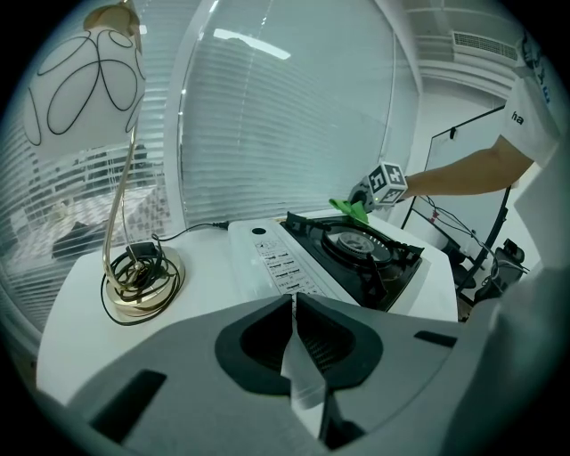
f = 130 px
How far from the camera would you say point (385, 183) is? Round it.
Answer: 25 centimetres
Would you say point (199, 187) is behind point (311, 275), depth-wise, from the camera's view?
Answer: yes
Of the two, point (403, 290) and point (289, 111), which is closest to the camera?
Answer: point (403, 290)
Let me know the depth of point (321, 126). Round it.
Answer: 43 centimetres
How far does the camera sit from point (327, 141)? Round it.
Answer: 48 centimetres
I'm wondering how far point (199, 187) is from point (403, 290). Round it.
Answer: 48 centimetres
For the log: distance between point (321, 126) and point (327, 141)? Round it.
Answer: 7 centimetres
